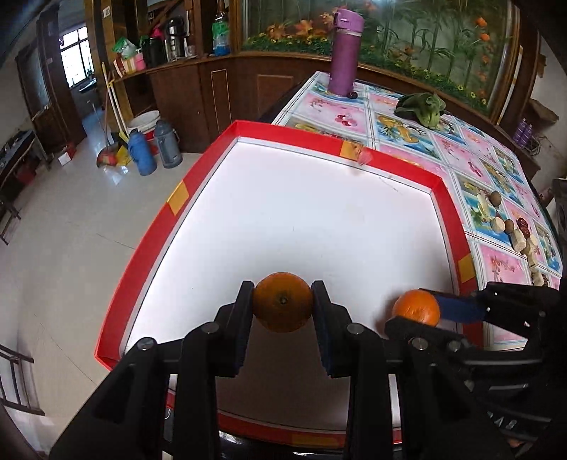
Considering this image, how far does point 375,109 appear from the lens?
37.3 centimetres

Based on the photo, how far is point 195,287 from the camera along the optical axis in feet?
0.44

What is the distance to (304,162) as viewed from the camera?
0.722 feet

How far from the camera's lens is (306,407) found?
96mm

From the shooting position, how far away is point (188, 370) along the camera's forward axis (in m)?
0.05

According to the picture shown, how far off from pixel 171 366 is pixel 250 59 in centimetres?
140.4

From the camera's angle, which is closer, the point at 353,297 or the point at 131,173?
the point at 353,297

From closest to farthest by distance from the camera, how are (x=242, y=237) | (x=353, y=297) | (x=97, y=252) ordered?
(x=353, y=297) → (x=242, y=237) → (x=97, y=252)

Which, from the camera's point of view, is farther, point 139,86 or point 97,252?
point 139,86

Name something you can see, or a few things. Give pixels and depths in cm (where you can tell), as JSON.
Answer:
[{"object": "purple flask", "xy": [345, 53], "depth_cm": 32.6}, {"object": "fruit-patterned tablecloth", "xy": [471, 159]}, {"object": "orange", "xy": [282, 300], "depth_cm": 10.1}]

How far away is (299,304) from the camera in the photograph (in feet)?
0.33

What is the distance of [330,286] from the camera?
0.14m

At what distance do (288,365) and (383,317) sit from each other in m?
0.07

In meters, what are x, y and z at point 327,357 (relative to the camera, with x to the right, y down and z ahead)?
(0.017, 0.046, 0.070)

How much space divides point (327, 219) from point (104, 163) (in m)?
2.16

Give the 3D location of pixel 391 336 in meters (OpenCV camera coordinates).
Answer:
(0.063, 0.059, 0.102)

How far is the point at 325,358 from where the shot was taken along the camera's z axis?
0.07m

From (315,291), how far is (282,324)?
0.02 metres
